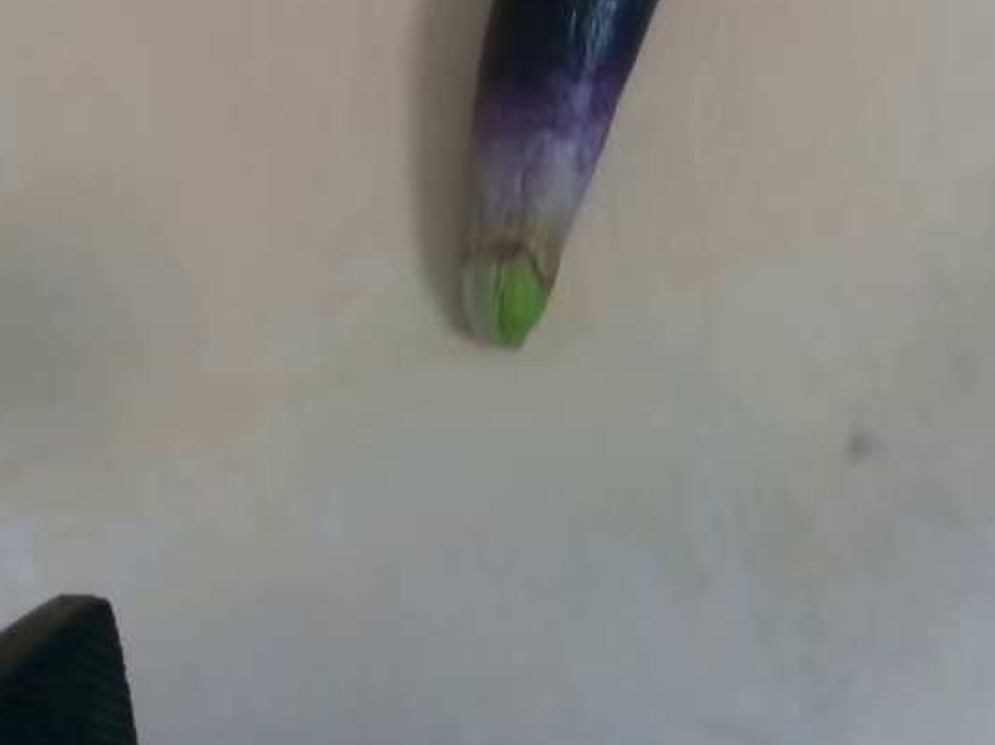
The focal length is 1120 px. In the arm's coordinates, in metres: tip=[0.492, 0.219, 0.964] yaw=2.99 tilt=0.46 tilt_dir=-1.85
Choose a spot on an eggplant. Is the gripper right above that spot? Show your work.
Eggplant: pixel (571, 17)
Going straight down, the gripper lands at: (522, 528)
Error right in the picture ≈ 0.014 m
Error up in the picture ≈ 0.132 m
Picture right, in the arm's axes = (cos(yaw), sin(yaw)) = (cos(2.99), sin(2.99)) = (-0.989, 0.151)
Picture up, in the arm's axes = (-sin(yaw), cos(yaw)) = (-0.151, -0.989)
Move = error right * picture right + error up * picture up = 0.014 * (-0.989, 0.151) + 0.132 * (-0.151, -0.989) = (-0.034, -0.128) m
New position = tip + move = (0.492, 0.219) + (-0.034, -0.128) = (0.458, 0.091) m
Distance to move = sqrt((-0.034)^2 + (-0.128)^2) = 0.132 m
Lined up (within 0.02 m)? 0.132 >= 0.02, so no
